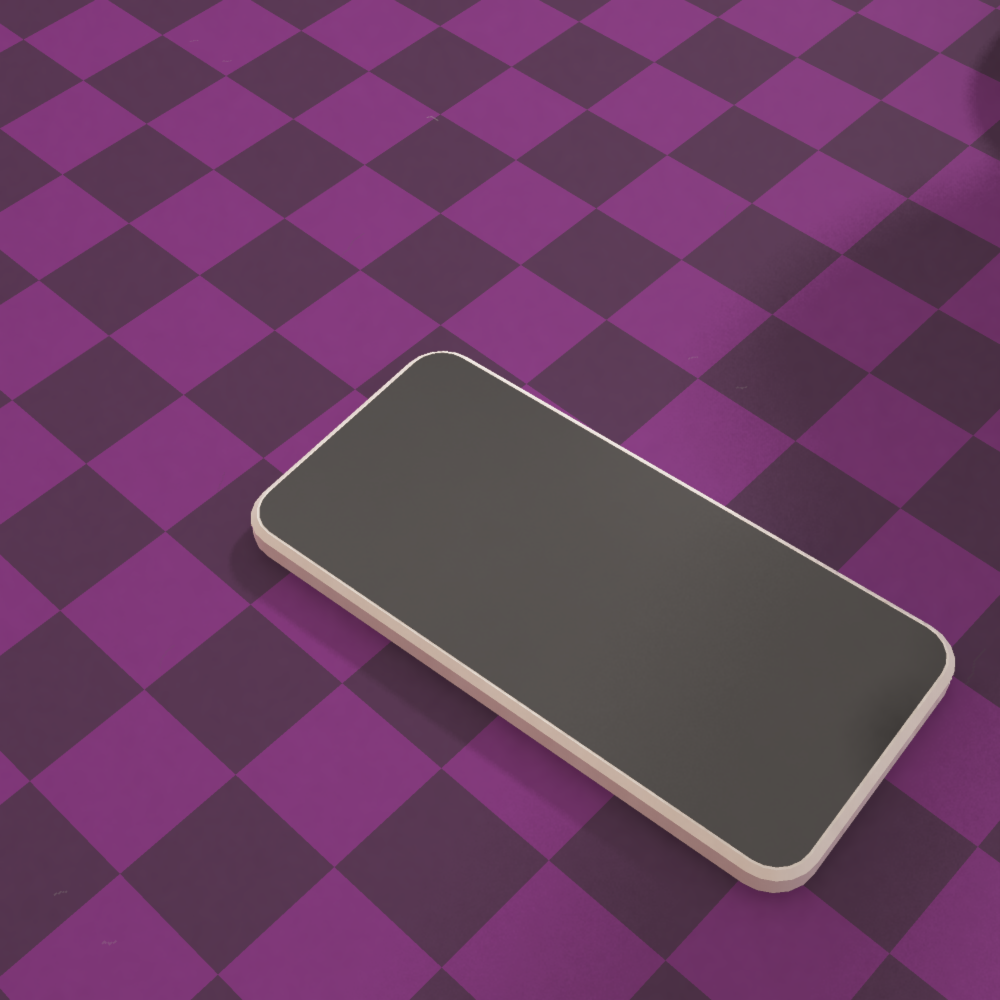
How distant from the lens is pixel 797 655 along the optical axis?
31.9 cm

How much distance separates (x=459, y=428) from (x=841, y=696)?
10.5 cm

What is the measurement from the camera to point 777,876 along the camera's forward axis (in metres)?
0.291

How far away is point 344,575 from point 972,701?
13.1 cm

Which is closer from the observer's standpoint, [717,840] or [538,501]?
[717,840]

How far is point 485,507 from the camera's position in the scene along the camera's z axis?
34.4cm

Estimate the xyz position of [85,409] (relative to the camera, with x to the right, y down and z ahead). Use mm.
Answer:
(-98, -21, 375)

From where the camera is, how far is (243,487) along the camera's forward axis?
360mm

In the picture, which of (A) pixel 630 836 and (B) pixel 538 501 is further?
(B) pixel 538 501

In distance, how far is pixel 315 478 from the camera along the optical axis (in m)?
0.350

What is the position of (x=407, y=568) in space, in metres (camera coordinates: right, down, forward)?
(-0.020, 0.014, 0.335)

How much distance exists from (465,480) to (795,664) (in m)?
0.083

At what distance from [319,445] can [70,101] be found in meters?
0.158

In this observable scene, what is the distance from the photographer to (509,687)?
316mm

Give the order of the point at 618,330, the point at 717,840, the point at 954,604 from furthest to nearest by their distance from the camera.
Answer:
the point at 618,330
the point at 954,604
the point at 717,840

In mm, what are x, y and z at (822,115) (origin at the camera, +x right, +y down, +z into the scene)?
(89, -106, 437)

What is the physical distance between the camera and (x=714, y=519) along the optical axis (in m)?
0.341

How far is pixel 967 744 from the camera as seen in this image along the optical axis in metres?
0.315

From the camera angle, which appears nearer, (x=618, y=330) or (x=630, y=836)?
(x=630, y=836)

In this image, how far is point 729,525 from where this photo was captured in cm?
34.0

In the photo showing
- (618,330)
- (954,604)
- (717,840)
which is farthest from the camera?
(618,330)

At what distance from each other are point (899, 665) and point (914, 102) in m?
0.192

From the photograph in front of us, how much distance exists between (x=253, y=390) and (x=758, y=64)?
18.0 centimetres
